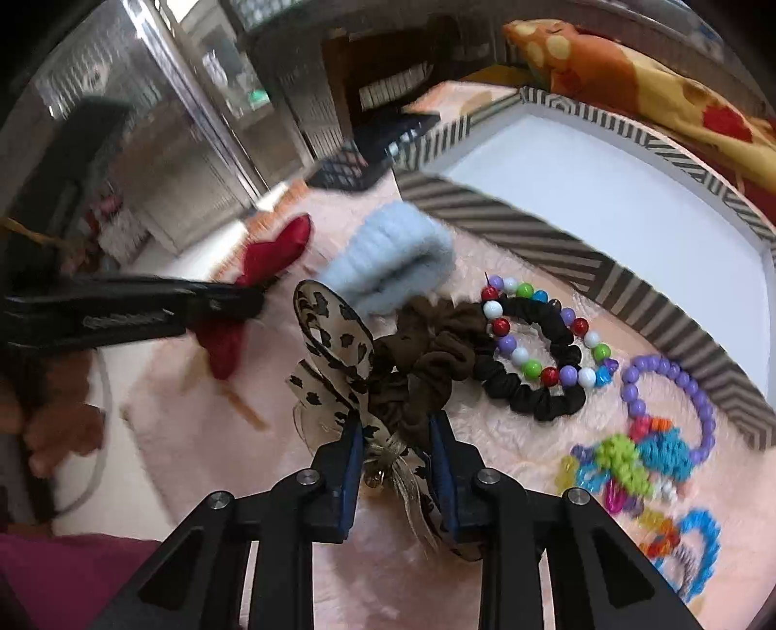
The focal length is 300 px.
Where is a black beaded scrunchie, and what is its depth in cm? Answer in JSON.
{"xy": [499, 384], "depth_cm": 12.3}
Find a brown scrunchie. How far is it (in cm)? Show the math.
Pixel: (429, 348)
Edge pixels: (383, 336), (453, 380)
Size in pixels = √((453 - 383)² + (380 - 336)²) = 83 px
True size ≈ 3.4 cm
Distance from the camera = focal length × true size / size in pixels = 300 × 3.4 / 83 = 12.3 cm
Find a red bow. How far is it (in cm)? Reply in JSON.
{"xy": [265, 259], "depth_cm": 15.3}
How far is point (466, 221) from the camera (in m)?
0.164
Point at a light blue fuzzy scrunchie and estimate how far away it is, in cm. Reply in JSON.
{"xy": [400, 254], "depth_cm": 13.3}
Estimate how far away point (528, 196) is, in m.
0.179
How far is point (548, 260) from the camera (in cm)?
13.8
